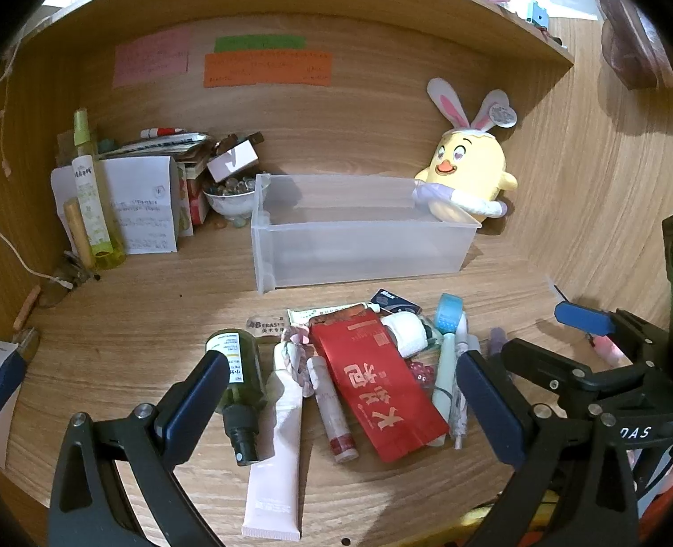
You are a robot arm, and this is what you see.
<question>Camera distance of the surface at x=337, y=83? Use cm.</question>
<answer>around 38.0 cm</answer>
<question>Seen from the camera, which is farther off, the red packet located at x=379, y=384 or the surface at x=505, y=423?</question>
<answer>the red packet located at x=379, y=384</answer>
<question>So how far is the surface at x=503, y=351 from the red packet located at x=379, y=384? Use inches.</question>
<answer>around 3.6 in</answer>
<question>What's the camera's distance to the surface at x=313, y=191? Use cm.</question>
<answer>around 38.4 cm</answer>
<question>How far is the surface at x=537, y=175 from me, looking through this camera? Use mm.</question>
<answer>around 346 mm</answer>
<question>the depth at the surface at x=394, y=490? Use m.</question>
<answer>around 0.131 m</answer>
